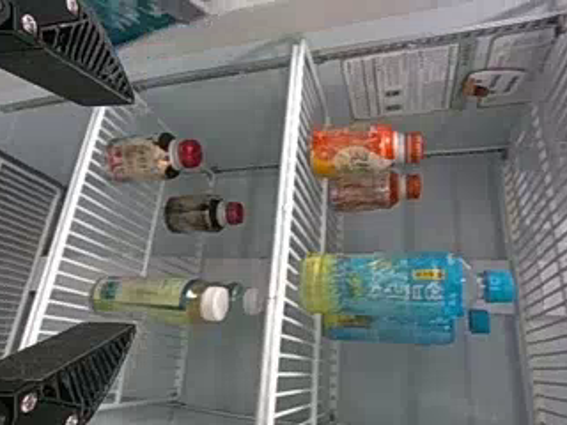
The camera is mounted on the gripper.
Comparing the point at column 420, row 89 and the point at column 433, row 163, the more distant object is the point at column 433, row 163.
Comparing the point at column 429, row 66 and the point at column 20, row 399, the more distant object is the point at column 429, row 66.
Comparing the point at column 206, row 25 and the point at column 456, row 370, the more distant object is the point at column 456, row 370.
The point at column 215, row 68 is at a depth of 21.0 inches.
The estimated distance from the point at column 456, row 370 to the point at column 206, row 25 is 24.2 inches.
